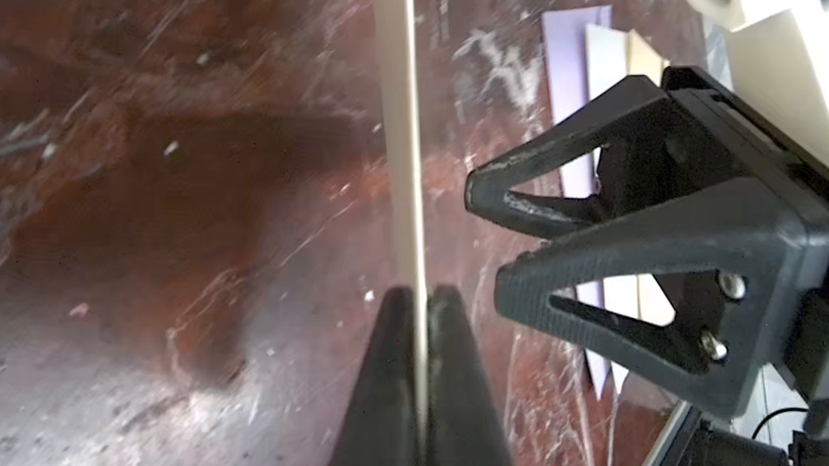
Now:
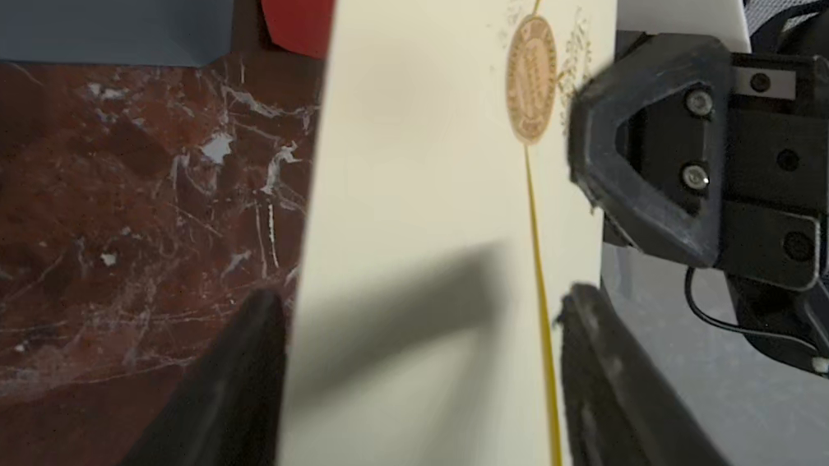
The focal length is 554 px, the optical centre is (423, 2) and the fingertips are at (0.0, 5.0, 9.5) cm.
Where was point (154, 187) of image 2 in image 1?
out of view
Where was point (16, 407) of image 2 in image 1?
[198, 120]
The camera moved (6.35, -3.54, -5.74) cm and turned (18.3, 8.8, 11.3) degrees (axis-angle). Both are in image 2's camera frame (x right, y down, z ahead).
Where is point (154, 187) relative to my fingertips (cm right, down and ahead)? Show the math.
In image 1: out of view, so can't triangulate
Estimated depth ≈ 26.8 cm
Right of the camera ≈ -13.0 cm
Down from the camera ≈ 8.4 cm
Offset = (right, down, depth) - fingertips = (-13.0, 8.4, 26.8) - (0.0, 5.0, 9.5) = (-13.0, 3.4, 17.3) cm
Would the fingertips close on that exact spot? no
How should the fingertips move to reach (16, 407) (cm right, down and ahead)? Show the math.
In image 1: (198, 120)
Lens distortion: small
Corrected for the turn = (198, 120) rotated by (-18.3, -8.8, -11.3) degrees = (101, 411)
Shift in x = 101 - 16 = 85 px
Pixels from centre = 101 - 423 = -322 px
Depth = (focal length * move right - pixels from centre * move ahead) / shift = (554 * 6.35 - (-322) * (-5.74)) / 85 = (3517.9 - 1848.28) / 85 = 1669.62 / 85 = 19.6 cm
Right of the camera ≈ -14.5 cm
Down from the camera ≈ 13.5 cm
Offset = (right, down, depth) - fingertips = (-14.5, 13.5, 19.6) - (0.0, 5.0, 9.5) = (-14.5, 8.5, 10.1) cm
Would the fingertips close on that exact spot? no
